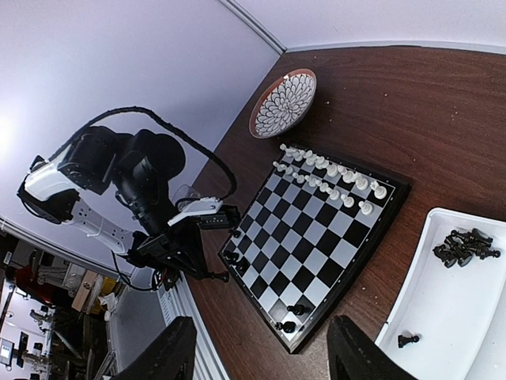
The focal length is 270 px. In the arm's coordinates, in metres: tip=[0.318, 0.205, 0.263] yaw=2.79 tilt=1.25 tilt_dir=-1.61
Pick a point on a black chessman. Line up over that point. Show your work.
Black chessman: pixel (403, 340)
Spot straight below the gripper: (414, 342)
Gap right in the picture ≈ -0.011 m
Gap up in the picture ≈ 0.006 m
Picture right, in the arm's axes = (cos(yaw), sin(yaw)) = (cos(2.79), sin(2.79)) = (-0.939, 0.344)
Picture up, in the arm's axes = (-sin(yaw), cos(yaw)) = (-0.344, -0.939)
Move = gap right · picture right + gap up · picture up = -0.011 · (-0.939, 0.344) + 0.006 · (-0.344, -0.939) = (0.008, -0.009) m
Target = tip + move = (0.318, 0.205) + (0.008, -0.009) = (0.326, 0.196) m
Distance to move = √(0.008² + (-0.009)²) = 0.012 m
Lined up before the move (within 0.02 m)? 0.012 < 0.02, so yes
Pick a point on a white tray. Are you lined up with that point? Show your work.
White tray: pixel (443, 305)
Spot straight below the gripper: (414, 342)
Gap right in the picture ≈ 0.042 m
Gap up in the picture ≈ 0.030 m
Picture right, in the arm's axes = (cos(yaw), sin(yaw)) = (cos(2.79), sin(2.79)) = (-0.939, 0.344)
Picture up, in the arm's axes = (-sin(yaw), cos(yaw)) = (-0.344, -0.939)
Move = gap right · picture right + gap up · picture up = 0.042 · (-0.939, 0.344) + 0.030 · (-0.344, -0.939) = (-0.050, -0.014) m
Target = tip + move = (0.318, 0.205) + (-0.050, -0.014) = (0.268, 0.191) m
Distance to move = √((-0.050)² + (-0.014)²) = 0.052 m
Lined up (within 0.02 m)? 0.052 ≥ 0.02, so no
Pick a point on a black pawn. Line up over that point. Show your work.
Black pawn: pixel (297, 309)
Spot straight below the gripper: (414, 342)
Gap right in the picture ≈ -0.144 m
Gap up in the picture ≈ 0.079 m
Picture right, in the arm's axes = (cos(yaw), sin(yaw)) = (cos(2.79), sin(2.79)) = (-0.939, 0.344)
Picture up, in the arm's axes = (-sin(yaw), cos(yaw)) = (-0.344, -0.939)
Move = gap right · picture right + gap up · picture up = -0.144 · (-0.939, 0.344) + 0.079 · (-0.344, -0.939) = (0.108, -0.124) m
Target = tip + move = (0.318, 0.205) + (0.108, -0.124) = (0.426, 0.081) m
Distance to move = √(0.108² + (-0.124)²) = 0.164 m
Lined up before the move (within 0.02 m)? 0.164 ≥ 0.02, so no
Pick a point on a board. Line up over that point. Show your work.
Board: pixel (303, 245)
Spot straight below the gripper: (414, 342)
Gap right in the picture ≈ -0.127 m
Gap up in the picture ≈ 0.175 m
Picture right, in the arm's axes = (cos(yaw), sin(yaw)) = (cos(2.79), sin(2.79)) = (-0.939, 0.344)
Picture up, in the arm's axes = (-sin(yaw), cos(yaw)) = (-0.344, -0.939)
Move = gap right · picture right + gap up · picture up = -0.127 · (-0.939, 0.344) + 0.175 · (-0.344, -0.939) = (0.059, -0.208) m
Target = tip + move = (0.318, 0.205) + (0.059, -0.208) = (0.377, -0.003) m
Distance to move = √(0.059² + (-0.208)²) = 0.216 m
Lined up before the move (within 0.02 m)? 0.216 ≥ 0.02, so no
